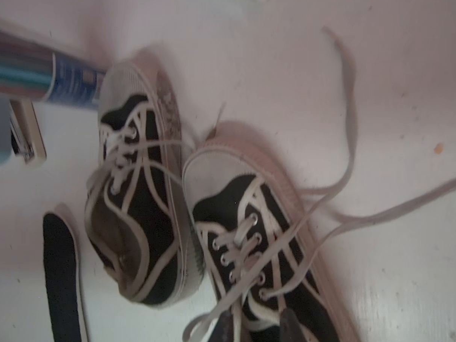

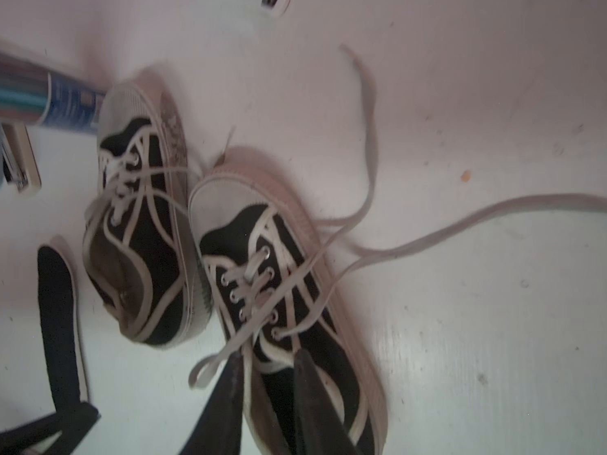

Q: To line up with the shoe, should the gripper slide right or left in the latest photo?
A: left
